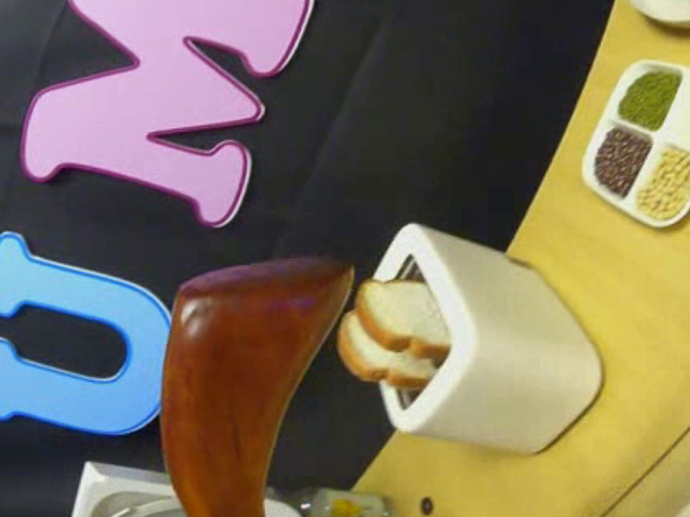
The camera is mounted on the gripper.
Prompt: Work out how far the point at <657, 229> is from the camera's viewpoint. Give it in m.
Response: 0.421 m, roughly.

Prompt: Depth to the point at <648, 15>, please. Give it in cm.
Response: 41.8 cm, roughly.

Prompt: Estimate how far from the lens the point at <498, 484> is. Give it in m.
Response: Somewhere near 0.506 m.

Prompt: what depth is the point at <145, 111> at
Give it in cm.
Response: Its depth is about 59.7 cm.

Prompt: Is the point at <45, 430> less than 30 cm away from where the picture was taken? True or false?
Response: false

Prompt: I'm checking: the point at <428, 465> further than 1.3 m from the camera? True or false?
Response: false

